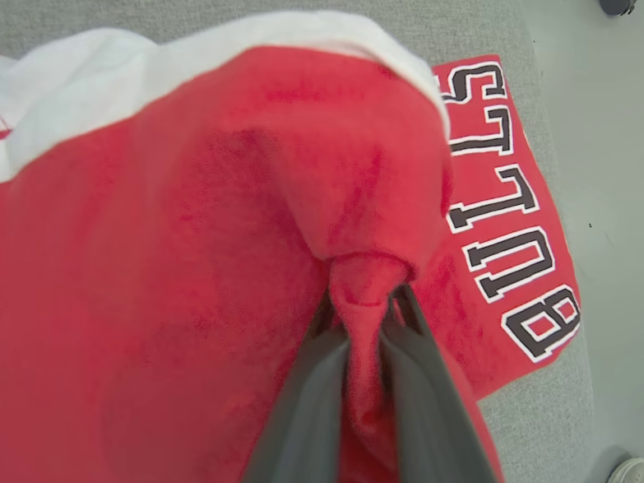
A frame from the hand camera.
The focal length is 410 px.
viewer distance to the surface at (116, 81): 15.9 centimeters
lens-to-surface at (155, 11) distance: 17.6 centimeters
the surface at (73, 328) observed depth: 15.2 centimeters
